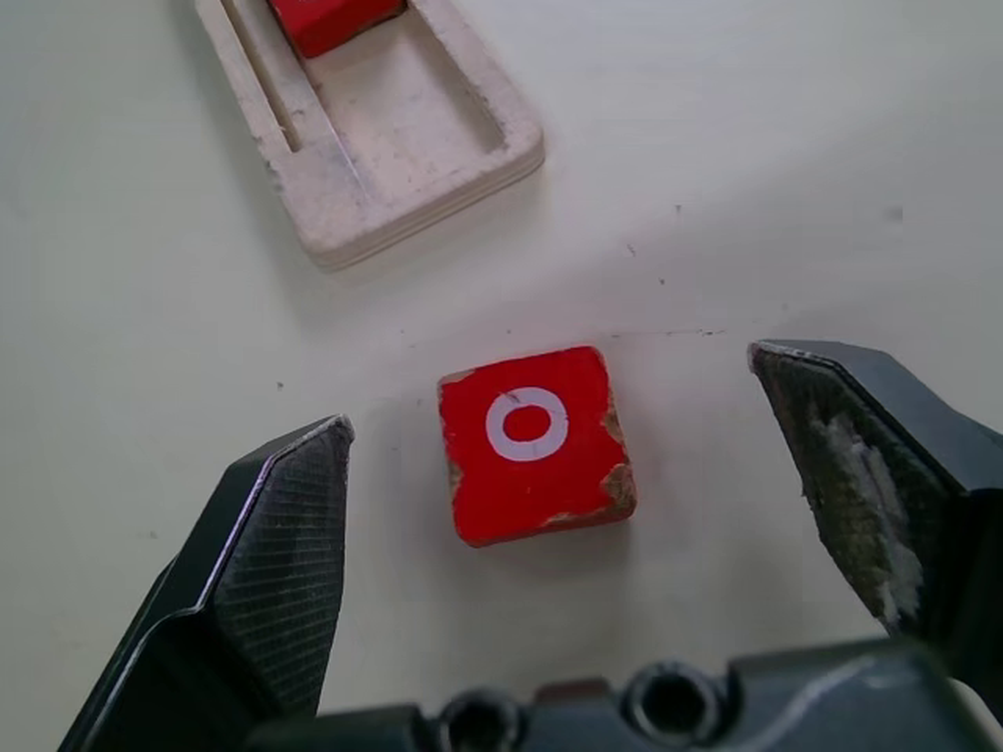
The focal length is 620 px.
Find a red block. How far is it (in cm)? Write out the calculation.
Pixel: (530, 426)
Edges: (517, 359), (549, 531)
Size in the image = √((549 - 517)² + (531 - 359)²) = 175 px
True size ≈ 3.1 cm
Distance from the camera = focal length · true size / size in the image = 620 · 3.1 / 175 = 11.0 cm
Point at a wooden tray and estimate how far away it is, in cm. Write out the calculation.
Pixel: (387, 132)
Edges: (255, 141), (473, 33)
Size in the image = √((473 - 255)² + (141 - 33)²) = 243 px
True size ≈ 5.7 cm
Distance from the camera = focal length · true size / size in the image = 620 · 5.7 / 243 = 14.5 cm
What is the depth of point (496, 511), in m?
0.10
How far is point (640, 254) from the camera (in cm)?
13.0
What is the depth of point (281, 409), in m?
0.13
